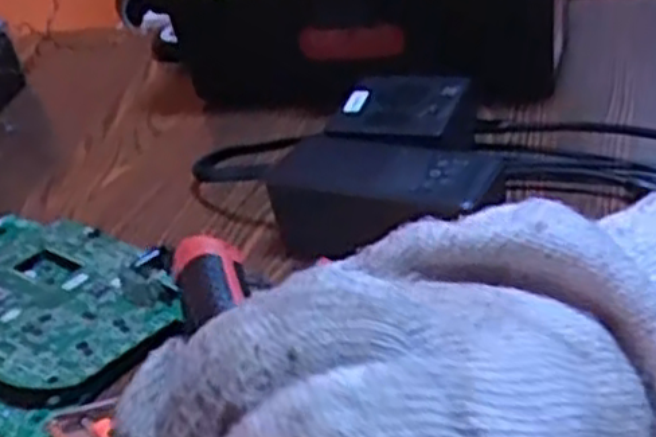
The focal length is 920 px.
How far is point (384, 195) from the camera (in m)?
0.502
